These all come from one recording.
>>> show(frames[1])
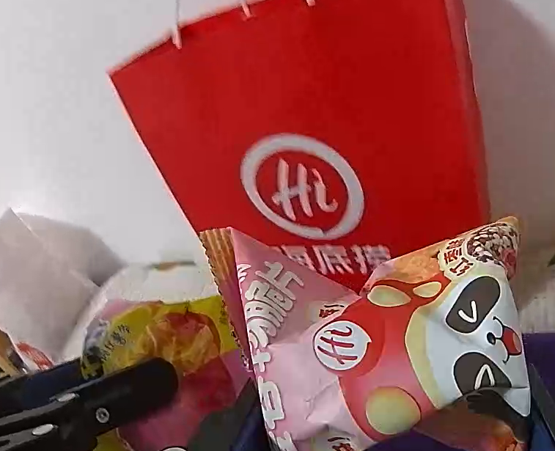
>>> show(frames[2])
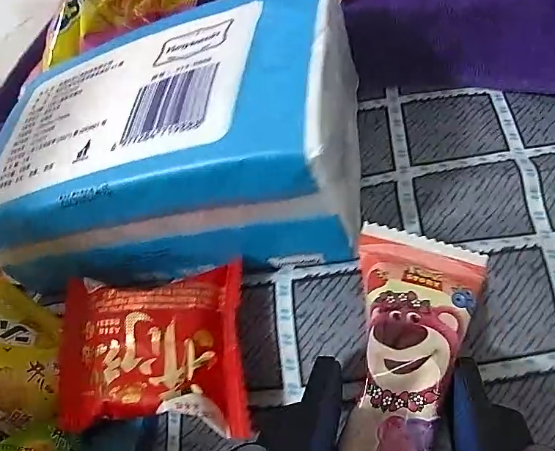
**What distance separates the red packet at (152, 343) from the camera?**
133 mm

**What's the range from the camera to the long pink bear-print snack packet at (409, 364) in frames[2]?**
102 mm

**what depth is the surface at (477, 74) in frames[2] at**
163 mm

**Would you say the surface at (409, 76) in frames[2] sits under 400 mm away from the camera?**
Yes

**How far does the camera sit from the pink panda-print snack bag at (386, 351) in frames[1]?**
81 mm

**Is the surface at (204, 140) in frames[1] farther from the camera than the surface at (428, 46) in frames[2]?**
Yes

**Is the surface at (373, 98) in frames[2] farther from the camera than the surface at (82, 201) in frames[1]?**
No

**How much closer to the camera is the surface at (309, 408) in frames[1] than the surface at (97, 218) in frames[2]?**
51 mm

